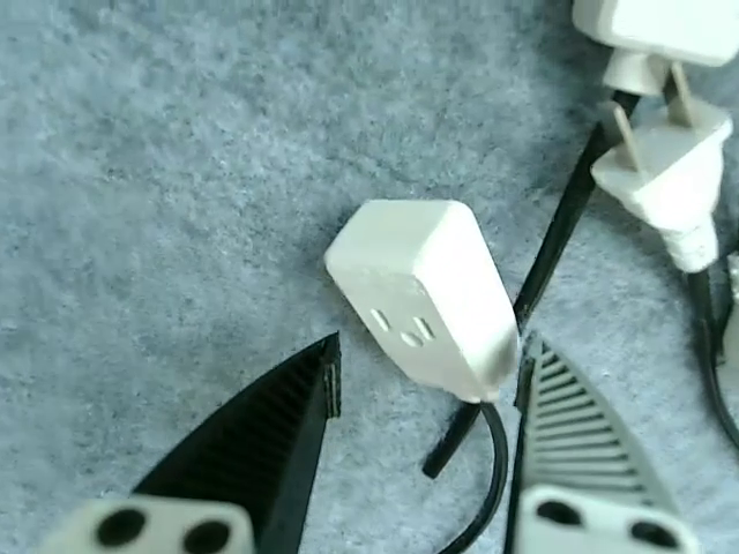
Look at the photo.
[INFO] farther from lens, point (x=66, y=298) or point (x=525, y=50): point (x=66, y=298)
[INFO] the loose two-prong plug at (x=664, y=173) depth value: 100 mm
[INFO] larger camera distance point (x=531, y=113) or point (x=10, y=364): point (x=10, y=364)
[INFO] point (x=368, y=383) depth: 156 mm
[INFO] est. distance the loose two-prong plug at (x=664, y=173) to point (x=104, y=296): 136 mm
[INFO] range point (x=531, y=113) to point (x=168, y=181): 85 mm
